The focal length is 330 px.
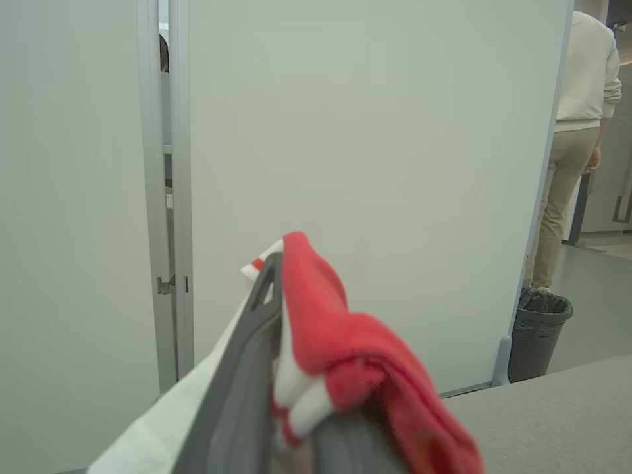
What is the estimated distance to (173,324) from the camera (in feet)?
2.16

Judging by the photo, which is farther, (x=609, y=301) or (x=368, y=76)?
(x=609, y=301)

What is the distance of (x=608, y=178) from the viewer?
11.292 feet

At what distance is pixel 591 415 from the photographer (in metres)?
0.52

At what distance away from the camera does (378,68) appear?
0.72 metres

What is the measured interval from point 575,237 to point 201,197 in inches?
154.74

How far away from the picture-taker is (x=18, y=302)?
52.5cm

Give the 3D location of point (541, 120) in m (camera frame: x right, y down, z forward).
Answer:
(0.624, -0.323, 0.949)

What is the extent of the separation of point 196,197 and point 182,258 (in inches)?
5.03

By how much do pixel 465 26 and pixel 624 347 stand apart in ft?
5.79

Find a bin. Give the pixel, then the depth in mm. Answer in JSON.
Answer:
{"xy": [541, 335], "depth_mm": 1106}

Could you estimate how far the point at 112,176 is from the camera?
55.1 centimetres

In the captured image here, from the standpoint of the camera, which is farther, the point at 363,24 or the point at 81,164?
the point at 363,24

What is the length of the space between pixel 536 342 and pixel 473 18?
3.217ft

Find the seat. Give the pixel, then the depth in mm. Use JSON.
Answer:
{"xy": [582, 409], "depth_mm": 536}

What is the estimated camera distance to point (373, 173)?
768 mm

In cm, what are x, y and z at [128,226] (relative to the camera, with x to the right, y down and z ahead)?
(-35.7, -1.9, 58.0)

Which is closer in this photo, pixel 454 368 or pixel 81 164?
pixel 81 164

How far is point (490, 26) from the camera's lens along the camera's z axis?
812 millimetres

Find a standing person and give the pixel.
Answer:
[576, 131]
